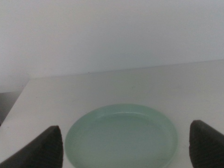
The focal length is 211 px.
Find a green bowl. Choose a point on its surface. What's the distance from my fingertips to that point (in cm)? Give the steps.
Where the fingertips would meet: at (129, 135), depth ≈ 11.9 cm
Green bowl: at (121, 135), depth ≈ 37.7 cm
Forward = object depth − fingertip depth = 37.7 − 11.9 = 25.8 cm
Right of the fingertips ≈ -0.7 cm
Down from the fingertips ≈ 6.2 cm
Distance = √(forward² + right² + down²) = √(25.8² + (-0.7)² + 6.2²) = 26.5 cm
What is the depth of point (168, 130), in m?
0.372
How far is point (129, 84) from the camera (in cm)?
56.6
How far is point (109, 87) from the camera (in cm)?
56.3
